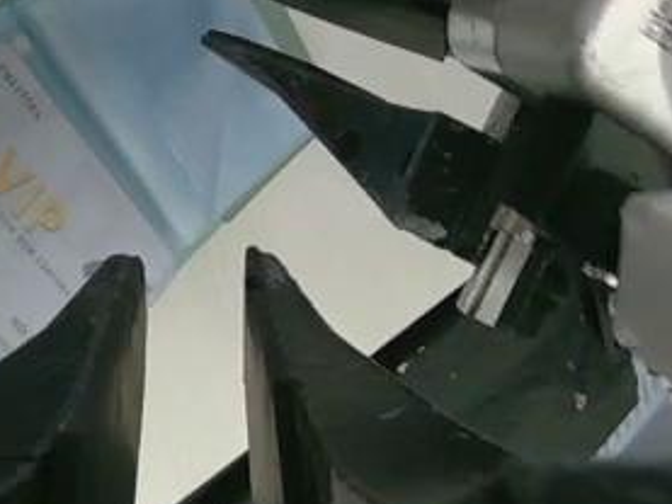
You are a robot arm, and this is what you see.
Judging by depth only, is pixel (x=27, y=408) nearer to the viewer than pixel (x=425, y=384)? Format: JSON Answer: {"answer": true}
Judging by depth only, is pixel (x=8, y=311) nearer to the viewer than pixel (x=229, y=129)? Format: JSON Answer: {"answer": true}
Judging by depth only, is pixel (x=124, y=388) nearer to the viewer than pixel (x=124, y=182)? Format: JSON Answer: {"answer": true}
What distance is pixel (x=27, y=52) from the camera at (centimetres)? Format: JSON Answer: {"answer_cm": 24.0}
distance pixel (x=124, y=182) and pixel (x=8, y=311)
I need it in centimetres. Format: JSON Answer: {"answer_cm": 5.0}
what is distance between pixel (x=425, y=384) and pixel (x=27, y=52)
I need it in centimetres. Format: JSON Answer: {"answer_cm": 22.1}
